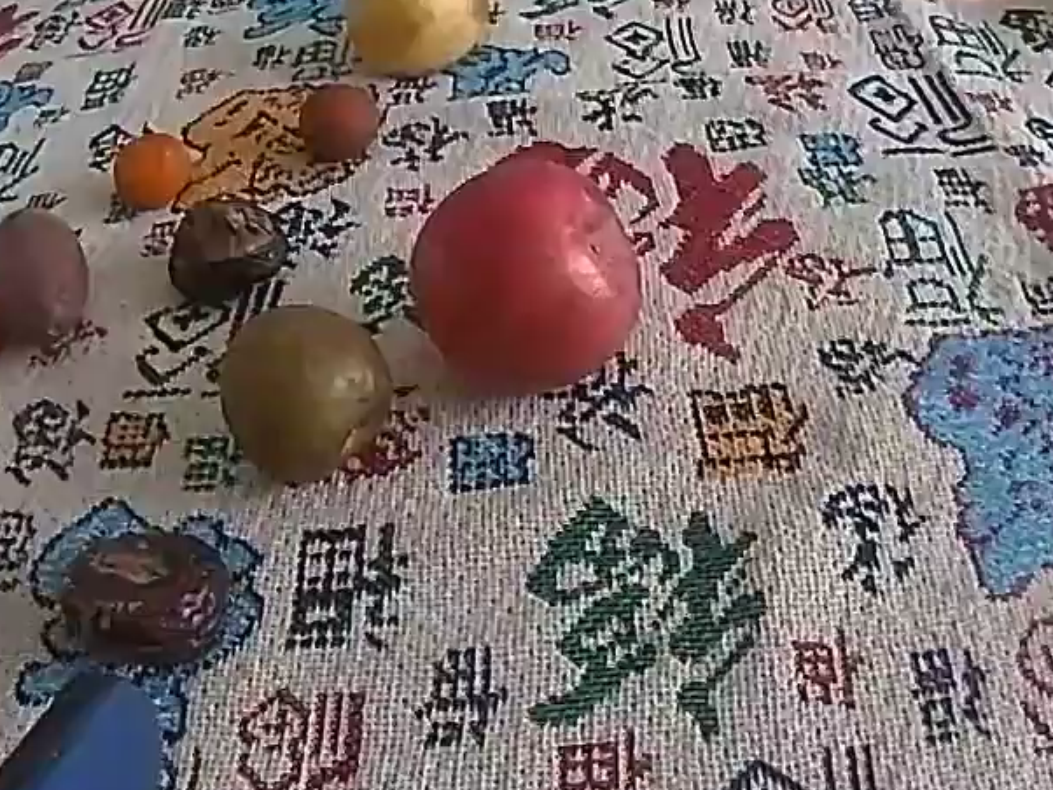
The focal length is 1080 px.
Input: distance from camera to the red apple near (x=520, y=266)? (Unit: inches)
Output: 11.4 in
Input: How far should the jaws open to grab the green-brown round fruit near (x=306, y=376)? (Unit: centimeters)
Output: 4.8 cm
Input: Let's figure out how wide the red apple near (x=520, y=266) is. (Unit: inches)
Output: 2.5 in
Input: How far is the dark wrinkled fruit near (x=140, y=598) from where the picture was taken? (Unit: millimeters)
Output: 247 mm
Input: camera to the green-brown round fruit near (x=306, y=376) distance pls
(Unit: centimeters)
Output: 27.9 cm
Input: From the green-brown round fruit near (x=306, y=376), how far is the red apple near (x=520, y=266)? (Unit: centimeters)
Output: 6.5 cm
